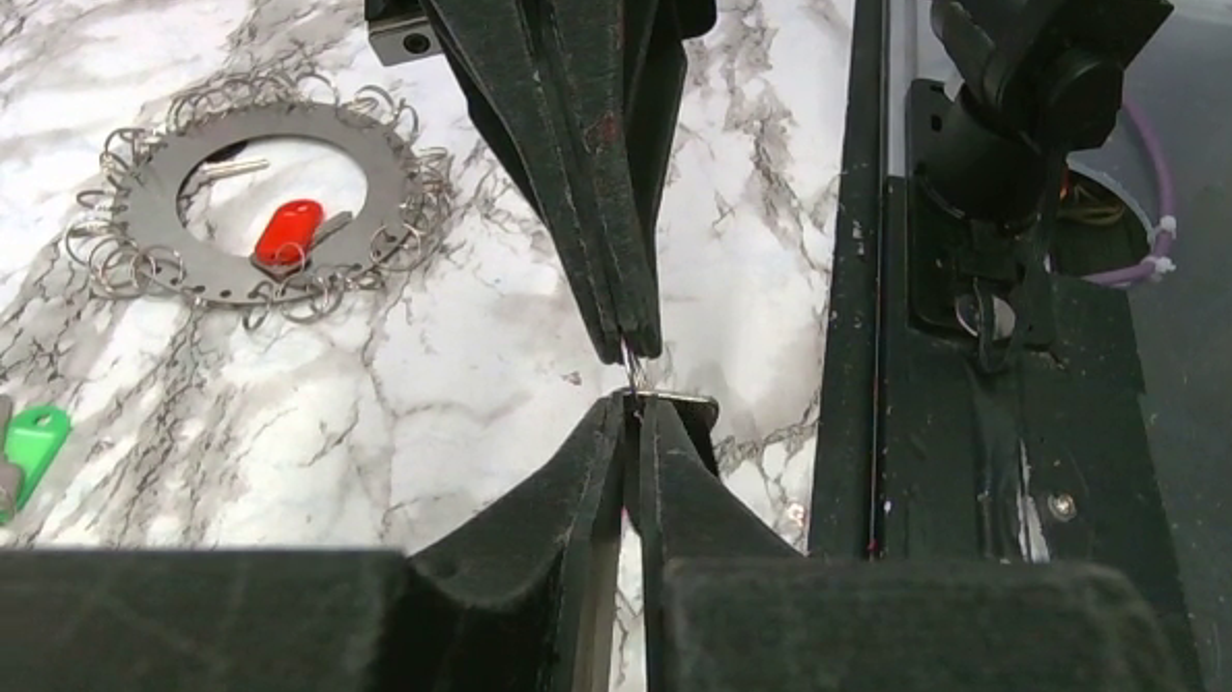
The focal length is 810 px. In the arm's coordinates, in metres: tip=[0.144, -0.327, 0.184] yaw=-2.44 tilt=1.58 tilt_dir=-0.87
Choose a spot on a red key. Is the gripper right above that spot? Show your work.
Red key: at (286, 237)
Going straight down, the gripper lands at: (604, 689)
Offset right in the image: about -0.157 m
Offset up in the image: about 0.186 m
Image right, in the arm's axes = (cos(yaw), sin(yaw)) = (cos(-2.44), sin(-2.44)) = (-0.764, -0.645)
Image up, in the arm's axes = (-sin(yaw), cos(yaw)) = (0.645, -0.764)
Move = offset right * image right + offset up * image up = -0.157 * (-0.764, -0.645) + 0.186 * (0.645, -0.764) = (0.240, -0.041) m
Goal = tip + move = (0.144, -0.327) + (0.240, -0.041) = (0.384, -0.368) m
Distance to move = sqrt(0.240^2 + (-0.041)^2) = 0.243 m
Lined up (within 0.02 m)? 0.243 >= 0.02, so no
